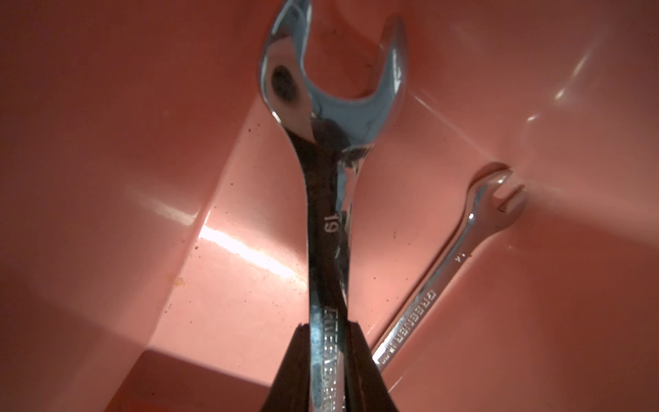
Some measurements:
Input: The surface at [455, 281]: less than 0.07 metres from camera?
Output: no
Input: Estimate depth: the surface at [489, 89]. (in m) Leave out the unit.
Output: 0.100
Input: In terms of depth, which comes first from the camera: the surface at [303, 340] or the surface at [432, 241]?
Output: surface at [303, 340]
